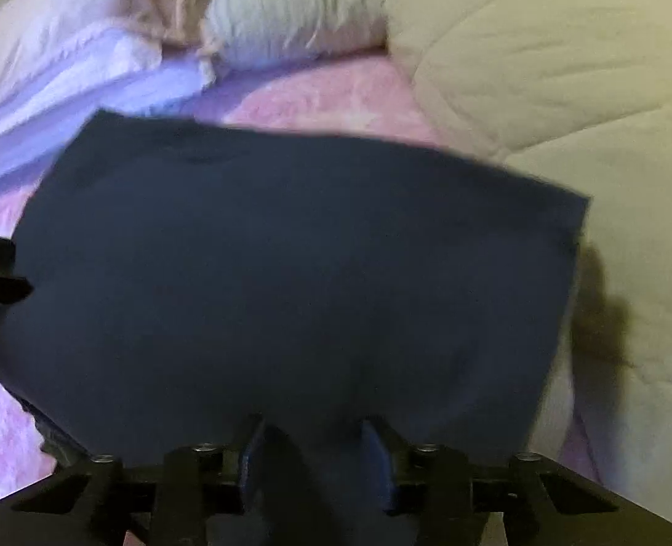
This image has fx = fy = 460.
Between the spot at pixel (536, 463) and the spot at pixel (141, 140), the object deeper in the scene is the spot at pixel (141, 140).
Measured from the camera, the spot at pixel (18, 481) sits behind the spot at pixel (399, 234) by 9 in.
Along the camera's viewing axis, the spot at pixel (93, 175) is 10 in out.
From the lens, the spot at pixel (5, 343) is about 8 in away.
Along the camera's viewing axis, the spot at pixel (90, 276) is 8 in out.
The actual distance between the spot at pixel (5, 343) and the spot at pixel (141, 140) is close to 6 in.
